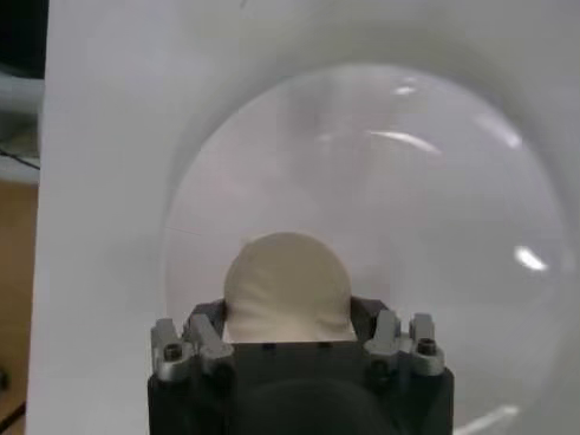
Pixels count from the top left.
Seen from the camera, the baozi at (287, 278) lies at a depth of 0.229m.
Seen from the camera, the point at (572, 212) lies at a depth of 0.332m.
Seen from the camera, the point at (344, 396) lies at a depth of 0.131m.
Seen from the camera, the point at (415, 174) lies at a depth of 0.320m.
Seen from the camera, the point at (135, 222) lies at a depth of 0.319m.
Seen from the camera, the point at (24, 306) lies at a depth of 1.040m.
